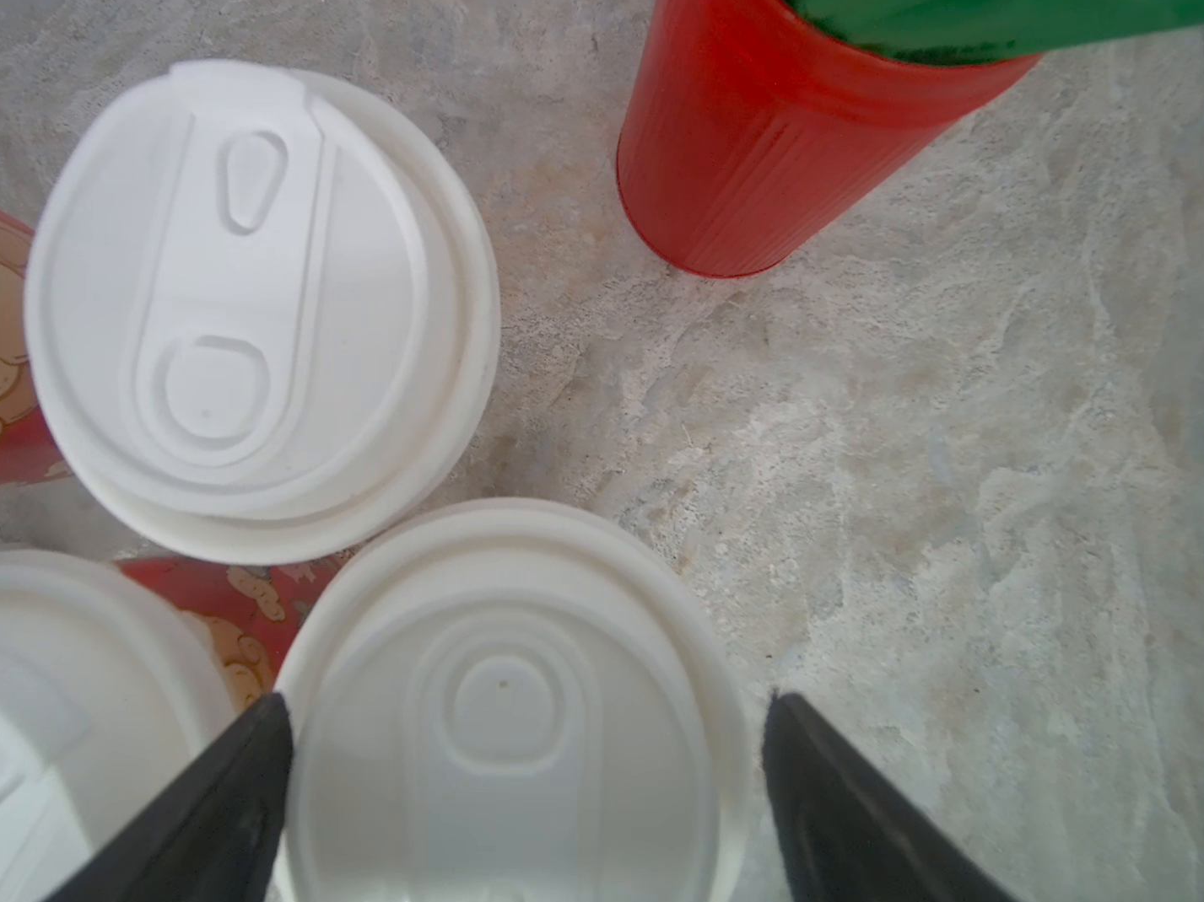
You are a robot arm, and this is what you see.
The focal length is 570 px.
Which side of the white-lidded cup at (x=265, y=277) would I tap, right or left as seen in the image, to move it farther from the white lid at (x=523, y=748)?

right

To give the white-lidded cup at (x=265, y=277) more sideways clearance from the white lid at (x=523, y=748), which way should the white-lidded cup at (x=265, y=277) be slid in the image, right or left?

left

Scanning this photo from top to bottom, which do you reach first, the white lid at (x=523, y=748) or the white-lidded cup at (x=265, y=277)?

the white-lidded cup

